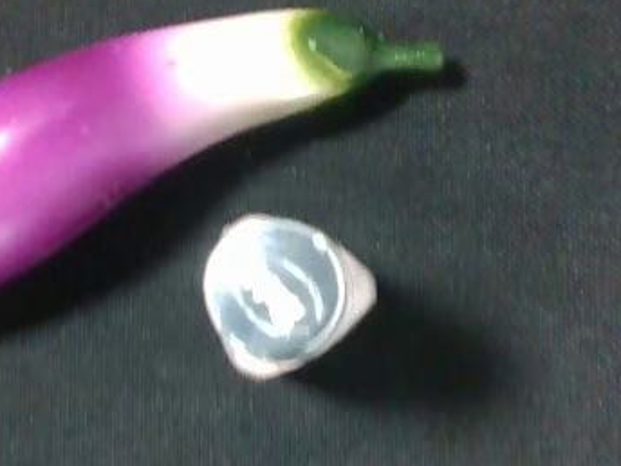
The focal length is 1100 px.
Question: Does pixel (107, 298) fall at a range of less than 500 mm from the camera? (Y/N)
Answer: Y.

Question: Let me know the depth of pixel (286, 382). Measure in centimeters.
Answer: Estimated at 31.4 cm.

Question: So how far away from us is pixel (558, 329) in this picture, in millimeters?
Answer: The camera is 312 mm from pixel (558, 329).

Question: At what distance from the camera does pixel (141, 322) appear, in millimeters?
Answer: Maybe 318 mm.

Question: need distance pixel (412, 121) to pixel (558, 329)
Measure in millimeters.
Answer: It comes to 72 mm.

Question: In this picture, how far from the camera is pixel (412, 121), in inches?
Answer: Depth: 12.6 in.

